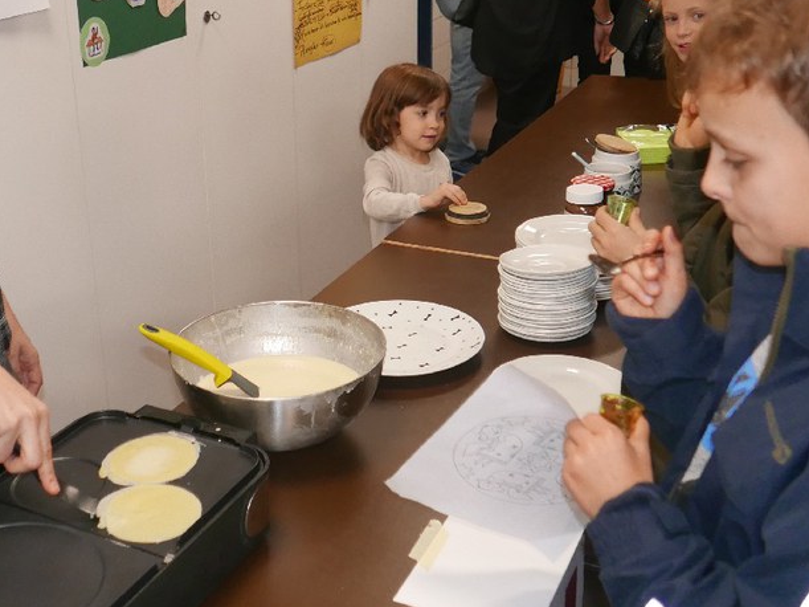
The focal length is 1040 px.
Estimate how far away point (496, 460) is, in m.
1.293
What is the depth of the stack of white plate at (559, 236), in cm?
195.2
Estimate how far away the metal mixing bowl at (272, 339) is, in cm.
143.8
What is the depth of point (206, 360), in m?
1.304
